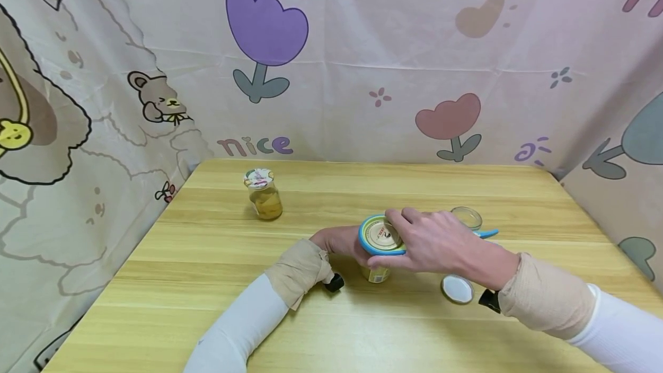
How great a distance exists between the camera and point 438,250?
0.309 meters

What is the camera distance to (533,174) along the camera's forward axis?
26.04 inches

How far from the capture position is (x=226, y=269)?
18.86 inches

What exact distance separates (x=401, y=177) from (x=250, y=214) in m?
0.391

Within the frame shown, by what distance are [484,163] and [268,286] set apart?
2.239ft

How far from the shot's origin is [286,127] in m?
0.630

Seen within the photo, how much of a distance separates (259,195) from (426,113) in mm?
432

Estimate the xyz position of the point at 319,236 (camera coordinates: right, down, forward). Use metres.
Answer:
(-0.021, 0.096, 0.429)

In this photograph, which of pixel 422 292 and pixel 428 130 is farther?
pixel 428 130

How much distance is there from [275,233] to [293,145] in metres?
0.280

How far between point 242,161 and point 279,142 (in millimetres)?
135

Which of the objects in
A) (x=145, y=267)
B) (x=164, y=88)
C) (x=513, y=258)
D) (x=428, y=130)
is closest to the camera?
(x=513, y=258)

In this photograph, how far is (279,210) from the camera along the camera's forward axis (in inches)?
21.86

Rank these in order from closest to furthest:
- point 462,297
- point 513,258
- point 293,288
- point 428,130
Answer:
point 513,258, point 293,288, point 462,297, point 428,130

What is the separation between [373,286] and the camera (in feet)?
1.443

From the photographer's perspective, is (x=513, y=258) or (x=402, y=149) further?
(x=402, y=149)

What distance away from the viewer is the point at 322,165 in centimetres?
70.3

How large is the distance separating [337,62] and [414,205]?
0.383 meters

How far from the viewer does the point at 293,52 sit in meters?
0.475

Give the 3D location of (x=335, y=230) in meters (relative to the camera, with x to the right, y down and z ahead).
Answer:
(0.007, 0.085, 0.425)

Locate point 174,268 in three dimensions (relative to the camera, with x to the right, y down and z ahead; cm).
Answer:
(-29.7, 17.3, 47.6)

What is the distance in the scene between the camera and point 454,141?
2.100 ft
